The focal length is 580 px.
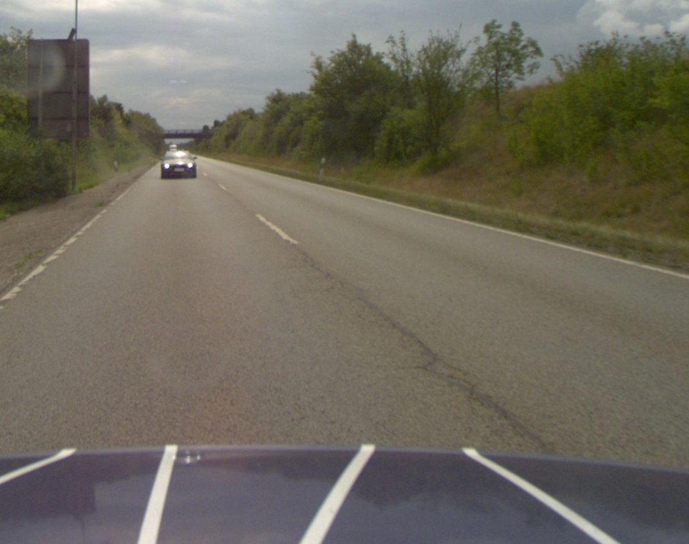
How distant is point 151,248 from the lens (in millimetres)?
9304

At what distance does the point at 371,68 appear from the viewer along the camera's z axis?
34.5 metres

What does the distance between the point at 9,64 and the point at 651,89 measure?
91.3 feet

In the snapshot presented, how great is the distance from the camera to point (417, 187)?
2306 cm

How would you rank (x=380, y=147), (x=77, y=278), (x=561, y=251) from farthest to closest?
(x=380, y=147) > (x=561, y=251) > (x=77, y=278)

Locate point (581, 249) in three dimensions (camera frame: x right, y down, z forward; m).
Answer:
(3.44, -0.46, 10.61)

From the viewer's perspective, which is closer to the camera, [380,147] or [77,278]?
[77,278]

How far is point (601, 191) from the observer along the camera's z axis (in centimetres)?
1562

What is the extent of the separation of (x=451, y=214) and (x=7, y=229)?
1073cm

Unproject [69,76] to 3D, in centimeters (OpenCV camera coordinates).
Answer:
(-1012, -709, 1920)

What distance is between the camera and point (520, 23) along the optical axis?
25.1 m

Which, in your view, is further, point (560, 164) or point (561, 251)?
point (560, 164)

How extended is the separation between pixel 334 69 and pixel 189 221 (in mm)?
25556

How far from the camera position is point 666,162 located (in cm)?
1472

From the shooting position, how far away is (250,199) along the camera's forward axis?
709 inches

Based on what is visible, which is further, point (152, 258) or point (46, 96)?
point (46, 96)

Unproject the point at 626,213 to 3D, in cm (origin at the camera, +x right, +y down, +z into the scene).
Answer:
(548, -137, 1423)

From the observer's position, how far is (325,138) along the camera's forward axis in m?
39.1

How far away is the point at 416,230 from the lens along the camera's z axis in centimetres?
1196

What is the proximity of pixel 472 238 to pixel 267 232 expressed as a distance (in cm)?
352

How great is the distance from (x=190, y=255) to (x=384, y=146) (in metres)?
21.3

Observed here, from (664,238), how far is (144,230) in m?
9.46

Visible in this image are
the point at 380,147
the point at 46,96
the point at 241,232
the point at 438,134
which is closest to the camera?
the point at 241,232
